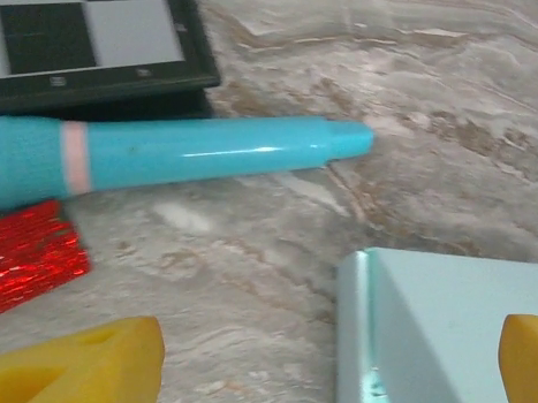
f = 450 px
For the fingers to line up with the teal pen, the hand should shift five inches left.
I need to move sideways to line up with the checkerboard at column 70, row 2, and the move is five inches left.
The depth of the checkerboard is nine inches.
